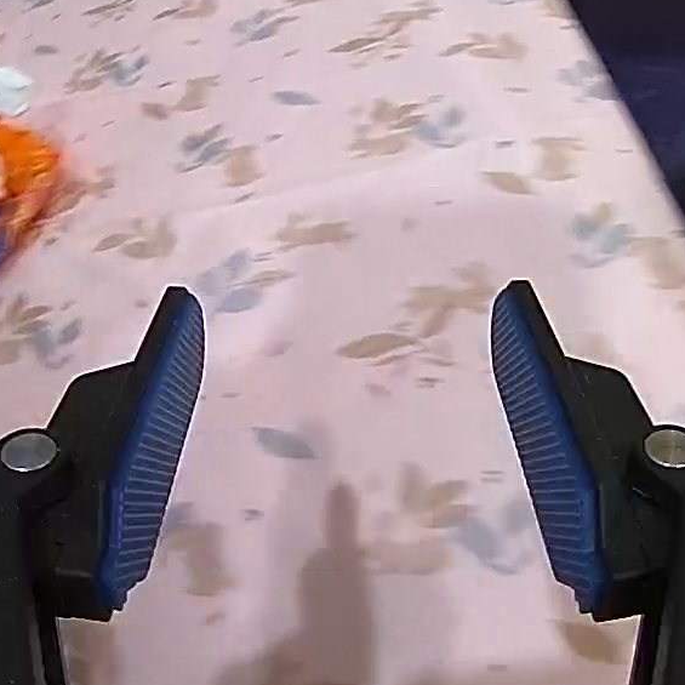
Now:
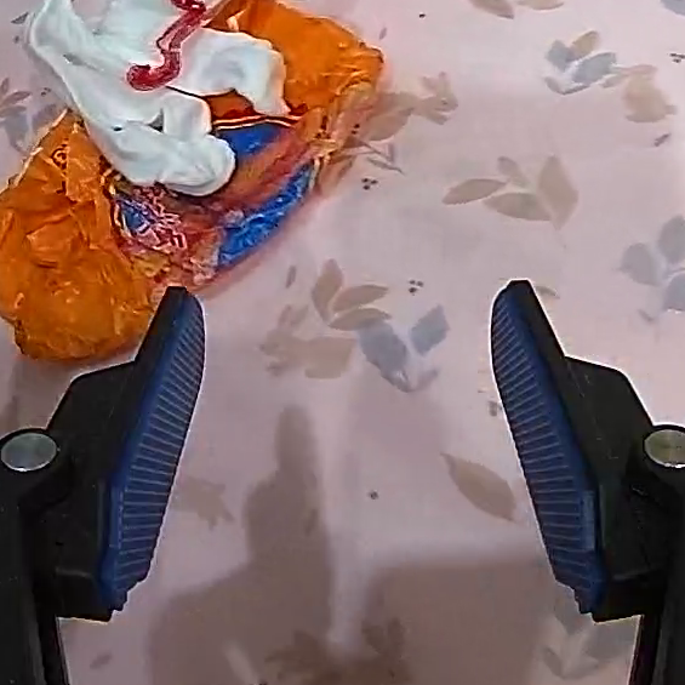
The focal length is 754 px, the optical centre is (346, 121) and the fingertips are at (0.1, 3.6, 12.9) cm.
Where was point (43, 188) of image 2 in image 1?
out of view
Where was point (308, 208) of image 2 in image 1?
[12, 259]
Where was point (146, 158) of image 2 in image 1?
out of view
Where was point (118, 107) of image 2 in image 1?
out of view
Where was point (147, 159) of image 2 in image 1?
out of view
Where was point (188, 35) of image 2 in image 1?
out of view
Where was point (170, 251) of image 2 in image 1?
out of view
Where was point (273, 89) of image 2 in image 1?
out of view
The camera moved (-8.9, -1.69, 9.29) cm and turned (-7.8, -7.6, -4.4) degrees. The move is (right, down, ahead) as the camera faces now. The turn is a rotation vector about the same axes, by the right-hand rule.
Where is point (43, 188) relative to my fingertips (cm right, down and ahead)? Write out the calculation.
Match in image 1: out of view, so can't triangulate
Estimated depth ≈ 21.2 cm
Right of the camera ≈ -9.1 cm
Down from the camera ≈ 2.0 cm
From the fingertips = (right, down, depth) - fingertips = (-9.1, 2.0, 21.2) - (0.1, 3.6, 12.9) = (-9.2, -1.6, 8.3) cm
Would the fingertips close on that exact spot? no
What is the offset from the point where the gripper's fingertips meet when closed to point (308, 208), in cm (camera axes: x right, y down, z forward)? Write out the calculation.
Match in image 1: (12, 259)
Lens distortion: too large to triangulate
Estimated depth ≈ 21.0 cm
Right of the camera = (x - centre x) * depth / focal length = (308 - 346) * 21.0 / 754 = -1.1 cm
Down from the camera = (y - centre y) * depth / focal length = (208 - 121) * 21.0 / 754 = 2.4 cm
From the fingertips = (right, down, depth) - fingertips = (-1.1, 2.4, 21.0) - (0.1, 3.6, 12.9) = (-1.2, -1.2, 8.1) cm
Would the fingertips close on that exact spot? no
